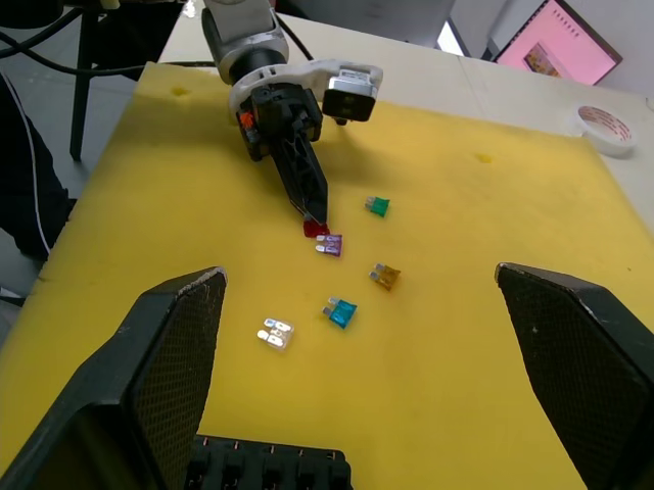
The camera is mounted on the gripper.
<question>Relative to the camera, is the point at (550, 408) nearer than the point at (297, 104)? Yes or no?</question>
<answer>Yes</answer>
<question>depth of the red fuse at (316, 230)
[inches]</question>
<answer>Approximately 11.9 inches</answer>
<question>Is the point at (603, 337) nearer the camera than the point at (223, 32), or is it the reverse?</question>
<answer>The point at (603, 337)</answer>
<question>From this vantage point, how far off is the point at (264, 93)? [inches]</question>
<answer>Approximately 11.5 inches</answer>
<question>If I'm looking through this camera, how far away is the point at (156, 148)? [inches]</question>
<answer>Approximately 12.6 inches</answer>
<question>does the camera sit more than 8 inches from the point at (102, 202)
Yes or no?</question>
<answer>Yes</answer>
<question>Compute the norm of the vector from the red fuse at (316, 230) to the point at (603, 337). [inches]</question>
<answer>Approximately 9.6 inches</answer>
